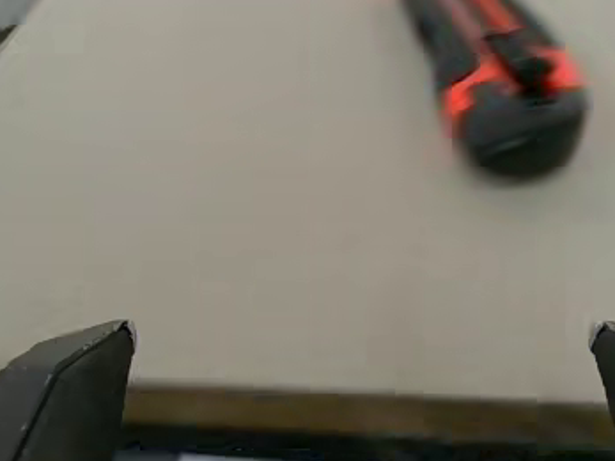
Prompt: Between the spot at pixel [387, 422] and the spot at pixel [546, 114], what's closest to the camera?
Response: The spot at pixel [387, 422].

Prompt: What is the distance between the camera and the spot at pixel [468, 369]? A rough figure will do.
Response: 14 centimetres.

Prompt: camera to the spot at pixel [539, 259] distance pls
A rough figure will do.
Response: 15 centimetres.

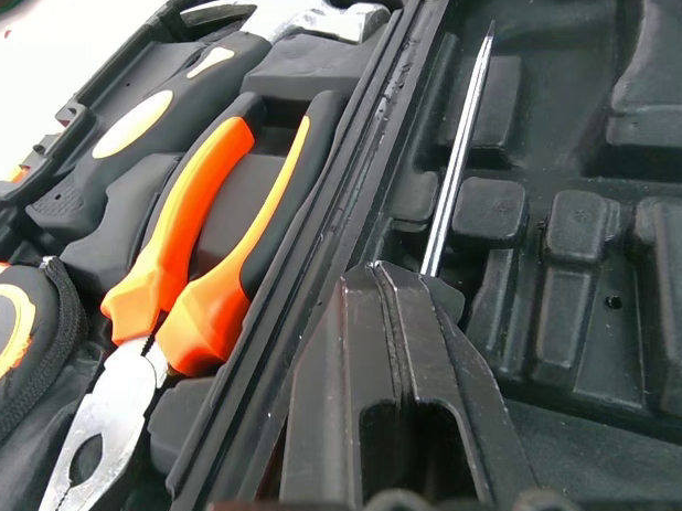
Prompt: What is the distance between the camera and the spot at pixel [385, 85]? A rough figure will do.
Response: 14 centimetres.

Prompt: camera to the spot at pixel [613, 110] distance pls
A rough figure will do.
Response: 12 centimetres.

